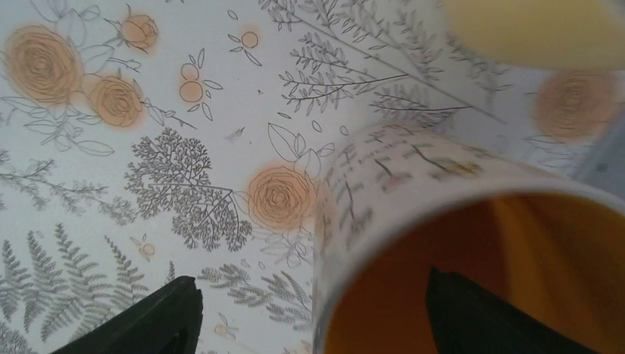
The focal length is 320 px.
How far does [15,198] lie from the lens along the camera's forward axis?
0.621 feet

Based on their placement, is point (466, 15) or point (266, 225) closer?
point (466, 15)

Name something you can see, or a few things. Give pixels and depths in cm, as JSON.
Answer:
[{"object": "table", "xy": [110, 221], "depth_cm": 19.3}]

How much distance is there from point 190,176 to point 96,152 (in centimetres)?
5.5

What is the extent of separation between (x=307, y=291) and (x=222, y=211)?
0.075 meters

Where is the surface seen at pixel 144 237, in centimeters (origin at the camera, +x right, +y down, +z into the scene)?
(-10.6, 3.6, 19.6)

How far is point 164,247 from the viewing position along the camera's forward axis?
198 millimetres

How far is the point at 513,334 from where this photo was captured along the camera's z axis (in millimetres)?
61

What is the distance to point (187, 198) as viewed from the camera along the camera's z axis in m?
0.189

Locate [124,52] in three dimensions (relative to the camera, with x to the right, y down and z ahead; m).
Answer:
(-0.101, -0.068, 0.167)

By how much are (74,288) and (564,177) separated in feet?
1.034

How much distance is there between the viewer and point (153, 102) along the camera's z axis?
0.174 metres

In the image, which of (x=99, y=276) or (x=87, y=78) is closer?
(x=87, y=78)

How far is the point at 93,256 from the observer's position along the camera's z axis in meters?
0.200

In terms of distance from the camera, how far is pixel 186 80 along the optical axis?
0.560ft

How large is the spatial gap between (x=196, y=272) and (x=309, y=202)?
0.087 metres

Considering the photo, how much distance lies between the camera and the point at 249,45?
0.544 ft
